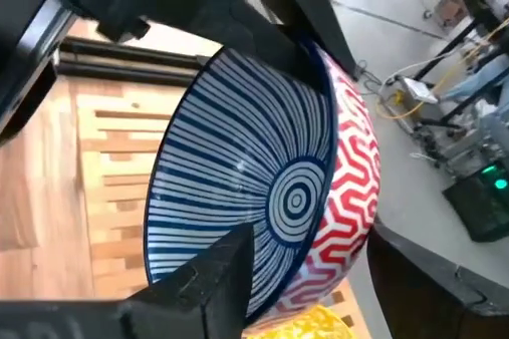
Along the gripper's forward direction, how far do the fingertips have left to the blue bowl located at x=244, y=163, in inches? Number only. 2.5
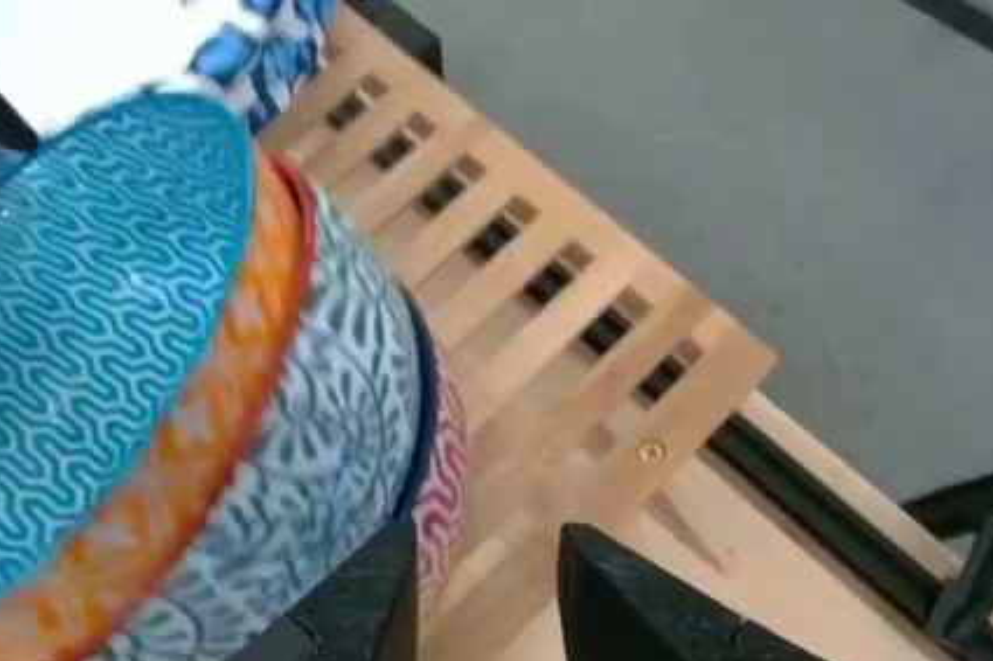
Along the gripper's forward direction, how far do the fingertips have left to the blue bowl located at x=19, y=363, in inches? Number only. 2.1
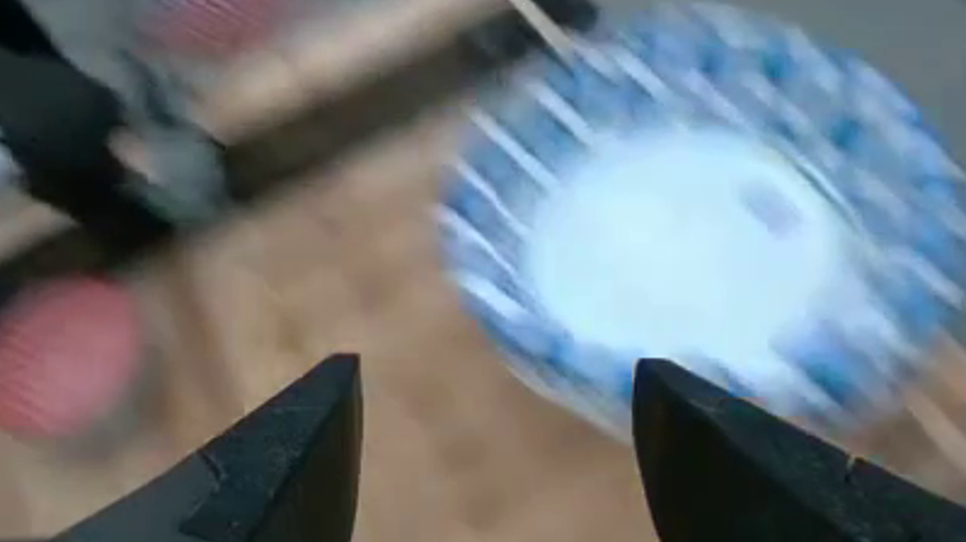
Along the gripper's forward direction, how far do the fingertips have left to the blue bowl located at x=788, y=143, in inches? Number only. 8.4
